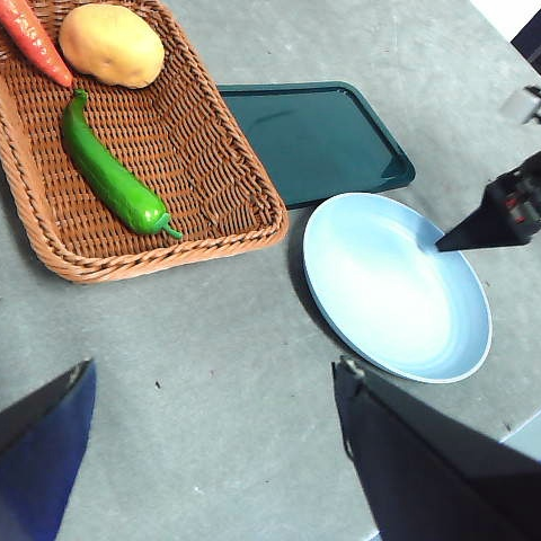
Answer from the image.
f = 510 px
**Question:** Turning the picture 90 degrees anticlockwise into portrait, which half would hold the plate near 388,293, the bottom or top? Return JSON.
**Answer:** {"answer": "top"}

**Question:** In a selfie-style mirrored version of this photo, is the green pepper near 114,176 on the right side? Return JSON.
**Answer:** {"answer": "yes"}

